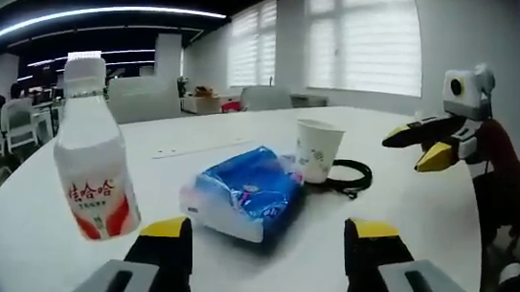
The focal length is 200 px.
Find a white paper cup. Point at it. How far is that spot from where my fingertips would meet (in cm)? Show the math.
Where the fingertips would meet: at (270, 205), depth ≈ 12.4 cm
White paper cup: at (320, 138), depth ≈ 27.1 cm
Ahead = object depth - fingertip depth = 27.1 - 12.4 = 14.7 cm
Right of the fingertips ≈ 6.6 cm
Down from the fingertips ≈ -3.5 cm
Straight-line distance = √(ahead² + right² + down²) = √(14.7² + 6.6² + (-3.5)²) = 16.5 cm
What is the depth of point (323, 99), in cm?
266.6
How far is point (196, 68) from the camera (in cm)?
560.4
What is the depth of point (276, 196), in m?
0.200
